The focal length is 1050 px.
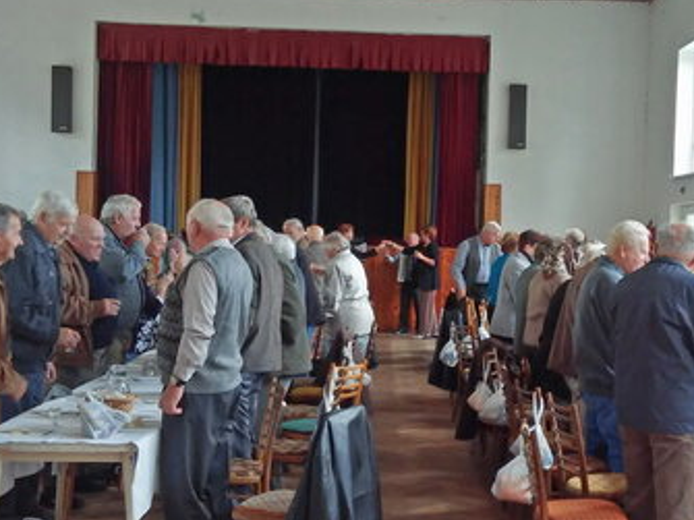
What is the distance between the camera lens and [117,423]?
4209 millimetres

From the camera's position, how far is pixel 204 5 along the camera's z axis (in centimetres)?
1431

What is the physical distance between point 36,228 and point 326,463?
2.25 m

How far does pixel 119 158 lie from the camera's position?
14.8 meters

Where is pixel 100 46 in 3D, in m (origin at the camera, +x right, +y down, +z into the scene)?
(-3.26, -2.84, 14.46)

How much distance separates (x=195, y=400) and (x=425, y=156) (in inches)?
442

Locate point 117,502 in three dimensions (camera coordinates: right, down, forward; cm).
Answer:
(-125, 133, 583)

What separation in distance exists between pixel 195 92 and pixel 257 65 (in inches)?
45.2

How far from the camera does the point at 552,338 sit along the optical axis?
5.88 m

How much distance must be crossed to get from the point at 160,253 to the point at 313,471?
501 cm

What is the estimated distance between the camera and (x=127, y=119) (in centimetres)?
1474

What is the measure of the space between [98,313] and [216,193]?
32.4 ft

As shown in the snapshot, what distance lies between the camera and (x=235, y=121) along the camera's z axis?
15.4 m

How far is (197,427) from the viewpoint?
167 inches

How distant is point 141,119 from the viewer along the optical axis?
1481 centimetres

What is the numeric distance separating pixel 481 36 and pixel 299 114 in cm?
296

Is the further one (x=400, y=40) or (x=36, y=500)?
(x=400, y=40)

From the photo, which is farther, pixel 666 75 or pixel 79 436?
pixel 666 75

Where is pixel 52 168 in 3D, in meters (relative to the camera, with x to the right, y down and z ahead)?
(-3.91, -1.21, 14.51)

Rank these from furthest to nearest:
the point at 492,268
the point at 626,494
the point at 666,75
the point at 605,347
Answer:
the point at 666,75 > the point at 492,268 > the point at 605,347 > the point at 626,494

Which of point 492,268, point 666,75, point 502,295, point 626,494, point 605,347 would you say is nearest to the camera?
point 626,494

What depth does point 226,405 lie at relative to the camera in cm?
436

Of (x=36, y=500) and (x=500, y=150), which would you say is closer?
(x=36, y=500)
